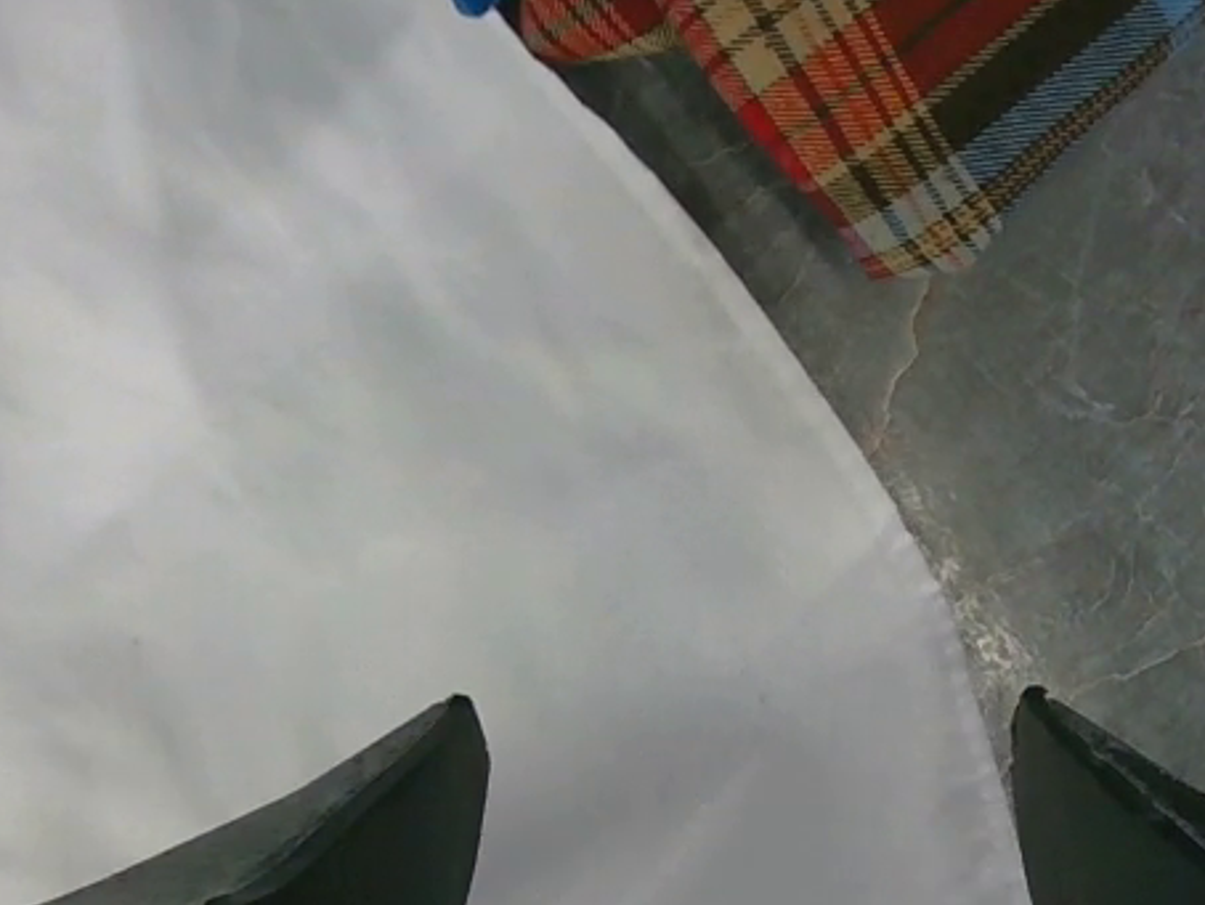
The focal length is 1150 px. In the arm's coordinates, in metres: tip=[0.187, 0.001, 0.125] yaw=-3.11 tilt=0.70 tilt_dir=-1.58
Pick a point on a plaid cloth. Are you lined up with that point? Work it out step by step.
Plaid cloth: pixel (917, 72)
Spot straight below the gripper: (735, 571)
Offset right in the picture ≈ 0.031 m
Offset up in the picture ≈ 0.096 m
Picture right, in the arm's axes = (cos(yaw), sin(yaw)) = (cos(-3.11), sin(-3.11)) = (-1.000, -0.032)
Picture up, in the arm's axes = (-sin(yaw), cos(yaw)) = (0.032, -1.000)
Move = offset right * picture right + offset up * picture up = 0.031 * (-1.000, -0.032) + 0.096 * (0.032, -1.000) = (-0.028, -0.097) m
New position = tip + move = (0.187, 0.001) + (-0.028, -0.097) = (0.159, -0.096) m
Length of the move = sqrt((-0.028)^2 + (-0.097)^2) = 0.101 m
Lined up (within 0.02 m)? 0.101 >= 0.02, so no
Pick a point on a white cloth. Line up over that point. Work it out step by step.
White cloth: pixel (237, 407)
Spot straight below the gripper: (735, 571)
Offset right in the picture ≈ -0.111 m
Offset up in the picture ≈ 0.038 m
Picture right, in the arm's axes = (cos(yaw), sin(yaw)) = (cos(-3.11), sin(-3.11)) = (-1.000, -0.032)
Picture up, in the arm's axes = (-sin(yaw), cos(yaw)) = (0.032, -1.000)
Move = offset right * picture right + offset up * picture up = -0.111 * (-1.000, -0.032) + 0.038 * (0.032, -1.000) = (0.112, -0.034) m
New position = tip + move = (0.187, 0.001) + (0.112, -0.034) = (0.299, -0.033) m
Length of the move = sqrt(0.112^2 + (-0.034)^2) = 0.117 m
Already lined up (within 0.02 m)? 0.117 >= 0.02, so no
